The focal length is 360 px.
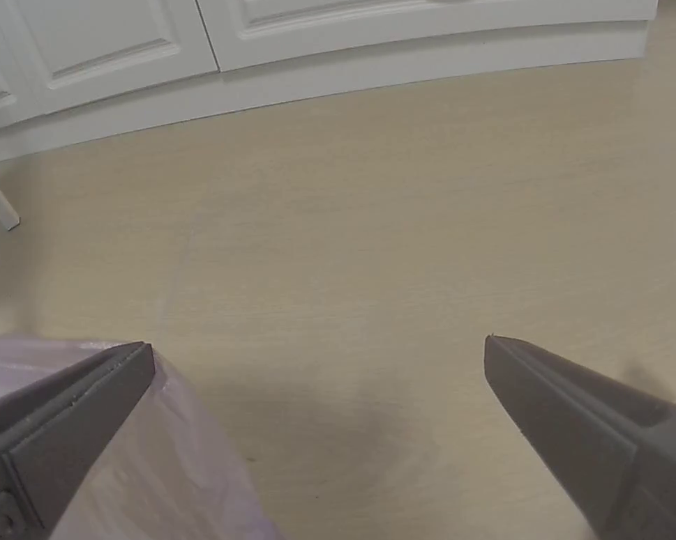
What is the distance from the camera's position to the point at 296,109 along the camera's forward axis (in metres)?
0.55

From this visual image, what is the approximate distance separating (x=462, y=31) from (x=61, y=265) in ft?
2.21

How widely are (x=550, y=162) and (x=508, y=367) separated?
38.3 cm

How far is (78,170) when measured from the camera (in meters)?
0.55

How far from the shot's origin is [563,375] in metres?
0.08

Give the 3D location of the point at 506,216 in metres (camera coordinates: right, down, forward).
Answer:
(0.171, -0.048, 0.349)

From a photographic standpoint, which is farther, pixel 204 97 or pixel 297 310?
pixel 204 97

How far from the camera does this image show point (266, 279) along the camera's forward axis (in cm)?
34.9

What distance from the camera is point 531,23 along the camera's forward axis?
0.45m

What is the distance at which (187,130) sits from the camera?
571mm

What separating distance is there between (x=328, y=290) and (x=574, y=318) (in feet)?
0.68

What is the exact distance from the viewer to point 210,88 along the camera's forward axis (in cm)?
54.2

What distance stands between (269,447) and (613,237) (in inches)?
13.72

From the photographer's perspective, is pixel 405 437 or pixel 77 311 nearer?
pixel 405 437

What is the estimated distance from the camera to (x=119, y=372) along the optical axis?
0.08m

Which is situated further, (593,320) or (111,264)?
(111,264)

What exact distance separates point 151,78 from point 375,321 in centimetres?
54.0

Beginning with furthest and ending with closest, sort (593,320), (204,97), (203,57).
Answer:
1. (204,97)
2. (203,57)
3. (593,320)

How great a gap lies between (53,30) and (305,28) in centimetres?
44.9

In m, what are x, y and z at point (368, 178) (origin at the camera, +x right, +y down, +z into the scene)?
(0.037, -0.106, 0.418)

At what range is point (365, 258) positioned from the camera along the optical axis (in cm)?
34.7

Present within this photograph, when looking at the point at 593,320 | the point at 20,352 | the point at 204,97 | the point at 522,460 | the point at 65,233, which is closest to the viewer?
the point at 522,460

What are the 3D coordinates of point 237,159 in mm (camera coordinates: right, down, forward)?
(-143, -153, 486)
